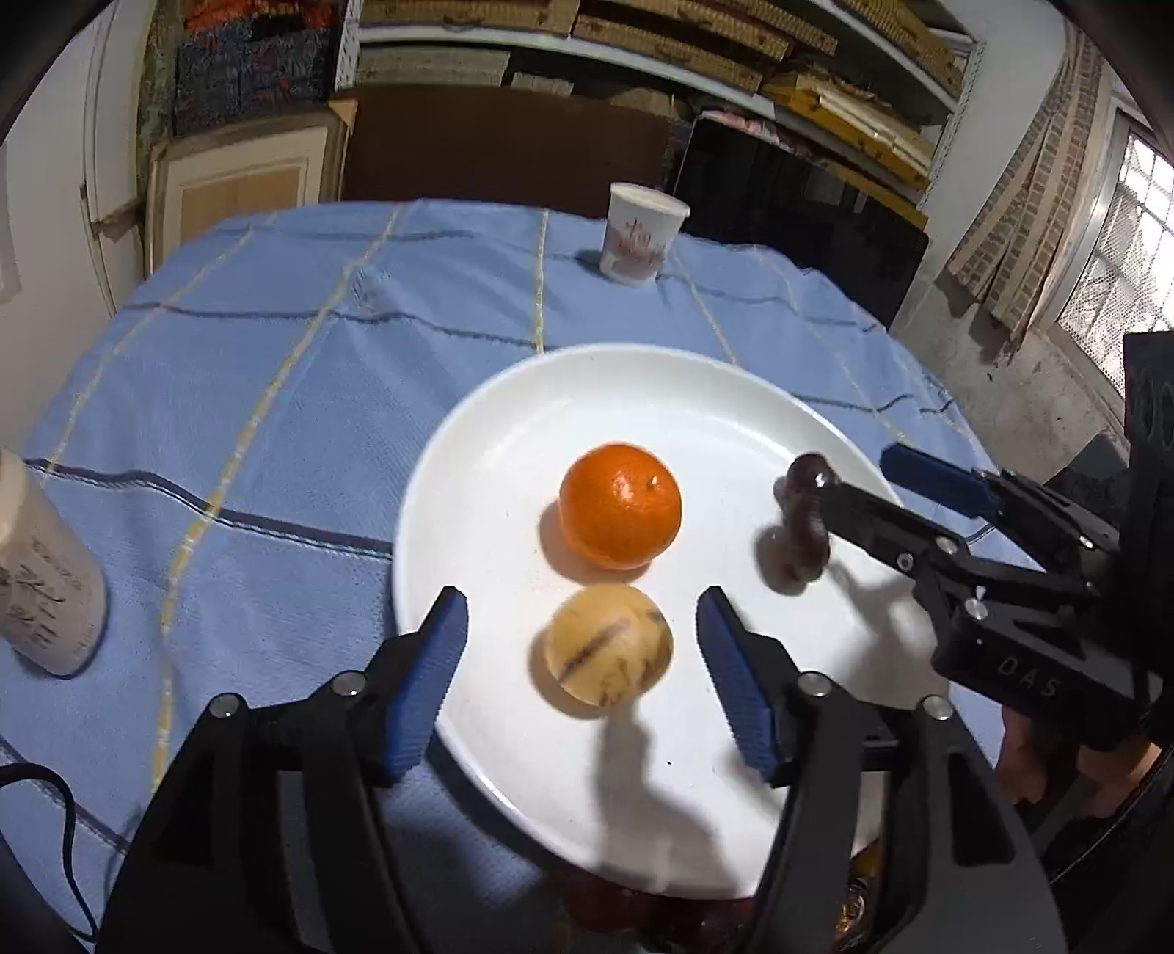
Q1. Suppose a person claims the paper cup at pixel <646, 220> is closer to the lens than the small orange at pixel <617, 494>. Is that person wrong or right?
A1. wrong

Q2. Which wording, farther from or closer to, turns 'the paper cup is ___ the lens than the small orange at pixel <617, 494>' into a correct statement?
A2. farther from

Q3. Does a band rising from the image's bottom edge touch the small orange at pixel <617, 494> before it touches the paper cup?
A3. yes

